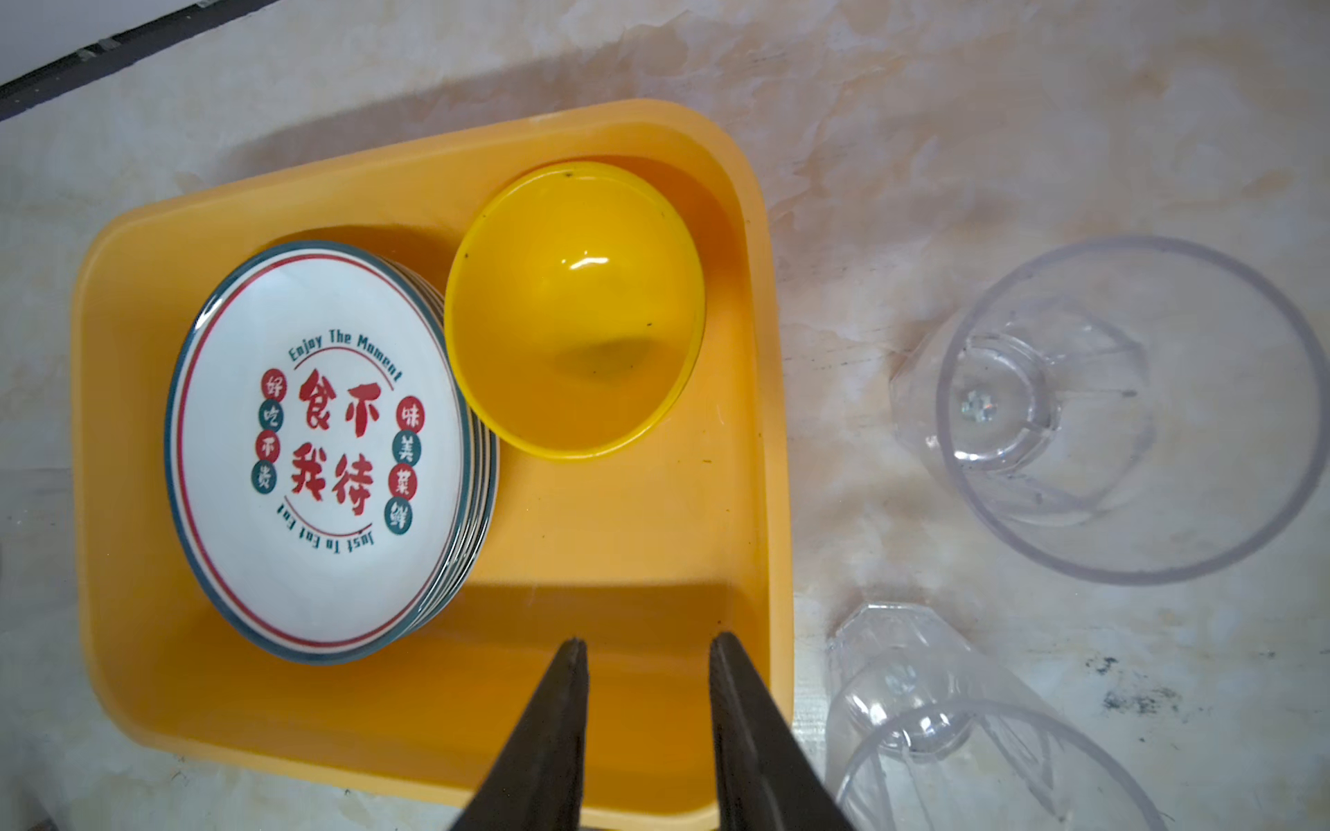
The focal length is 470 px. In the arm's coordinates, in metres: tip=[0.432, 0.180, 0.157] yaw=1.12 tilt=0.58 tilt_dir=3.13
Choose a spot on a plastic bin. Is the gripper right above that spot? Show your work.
Plastic bin: at (778, 431)
Spot straight below the gripper: (719, 520)
Gap right in the image ≈ 0.028 m
Gap up in the image ≈ 0.043 m
Image right, in the arm's axes = (cos(yaw), sin(yaw)) = (cos(1.12), sin(1.12)) = (0.436, 0.900)
Image up, in the arm's axes = (-sin(yaw), cos(yaw)) = (-0.900, 0.436)
Move = gap right * image right + gap up * image up = 0.028 * (0.436, 0.900) + 0.043 * (-0.900, 0.436) = (-0.026, 0.044) m
New position = tip + move = (0.432, 0.180) + (-0.026, 0.044) = (0.406, 0.224) m
Length of the move = sqrt((-0.026)^2 + 0.044^2) = 0.051 m
Lined up (within 0.02 m)? 0.051 >= 0.02, so no
